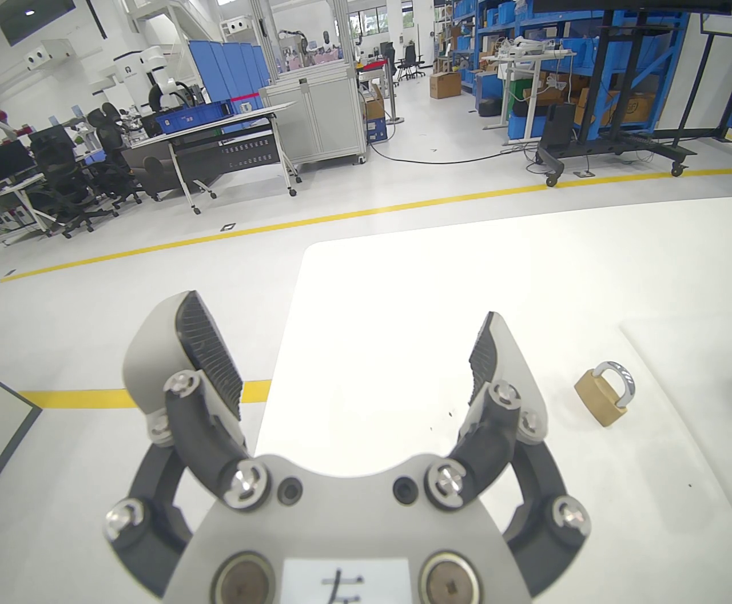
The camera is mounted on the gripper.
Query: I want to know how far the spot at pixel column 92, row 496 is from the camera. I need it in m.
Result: 0.92
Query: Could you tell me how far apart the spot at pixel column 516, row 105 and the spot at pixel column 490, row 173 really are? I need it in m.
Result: 0.98
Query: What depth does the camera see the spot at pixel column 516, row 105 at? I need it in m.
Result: 2.50
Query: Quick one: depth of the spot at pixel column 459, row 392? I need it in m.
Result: 0.29
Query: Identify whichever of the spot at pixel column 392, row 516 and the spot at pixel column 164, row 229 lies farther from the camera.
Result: spot at pixel column 164, row 229
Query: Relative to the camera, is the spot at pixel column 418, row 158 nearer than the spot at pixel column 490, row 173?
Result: No
